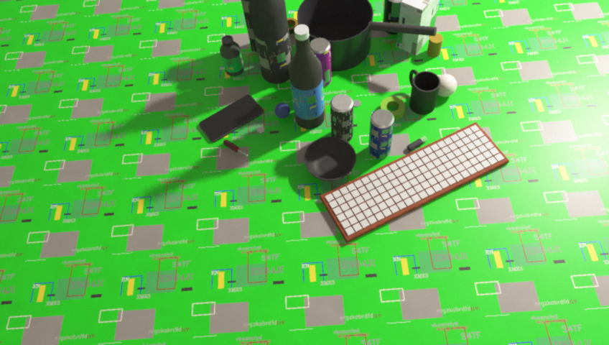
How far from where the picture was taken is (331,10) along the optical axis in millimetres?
1514

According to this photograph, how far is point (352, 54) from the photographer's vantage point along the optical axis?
1.408 m

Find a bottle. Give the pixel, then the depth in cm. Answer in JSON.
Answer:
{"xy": [306, 83], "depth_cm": 120.5}

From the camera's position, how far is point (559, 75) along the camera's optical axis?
1.391 m

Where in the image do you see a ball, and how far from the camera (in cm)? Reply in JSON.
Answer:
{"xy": [447, 85], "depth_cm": 133.5}

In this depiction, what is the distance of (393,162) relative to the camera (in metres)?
1.270

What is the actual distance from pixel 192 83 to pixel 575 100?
3.268ft

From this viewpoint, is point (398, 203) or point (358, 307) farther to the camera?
point (398, 203)

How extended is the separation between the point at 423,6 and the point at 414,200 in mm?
494

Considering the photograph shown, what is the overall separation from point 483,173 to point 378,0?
0.645m

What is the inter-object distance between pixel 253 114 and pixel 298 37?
316 millimetres

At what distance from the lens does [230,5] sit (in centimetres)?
161.5

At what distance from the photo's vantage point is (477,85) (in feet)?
4.569

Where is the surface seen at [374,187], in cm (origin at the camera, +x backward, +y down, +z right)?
(-123.6, 3.6, 16.1)

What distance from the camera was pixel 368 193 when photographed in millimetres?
1228

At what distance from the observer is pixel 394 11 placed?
1.430 meters

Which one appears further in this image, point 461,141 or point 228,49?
point 228,49

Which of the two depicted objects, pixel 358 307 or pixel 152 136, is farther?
pixel 152 136

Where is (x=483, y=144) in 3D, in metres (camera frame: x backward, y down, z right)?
(-1.280, -0.066, 0.428)
